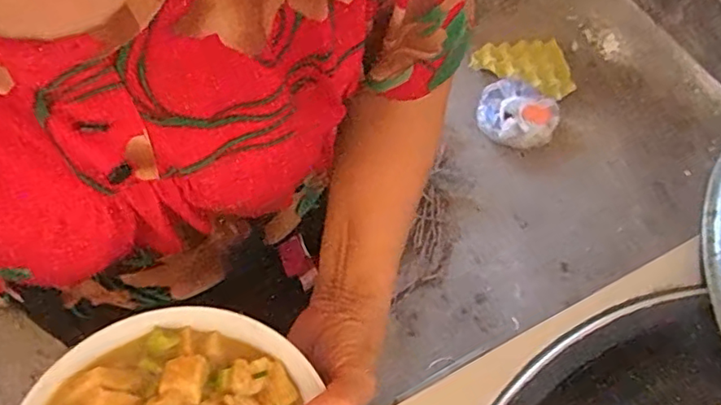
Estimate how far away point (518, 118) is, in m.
1.339
